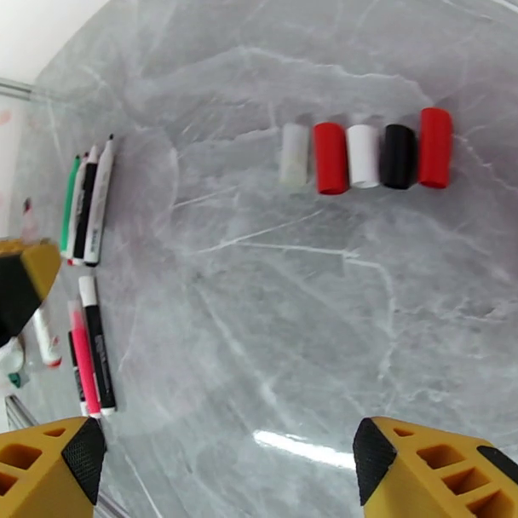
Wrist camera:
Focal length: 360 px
Question: If the photo were flipped vertically, which side would the red pen cap at [435, 119] be on, right or left?
(a) right (b) left
Answer: a

Question: From the camera's view, which side of the gripper is the red pen cap at [435, 119] not on, left or right?
(a) left (b) right
Answer: a

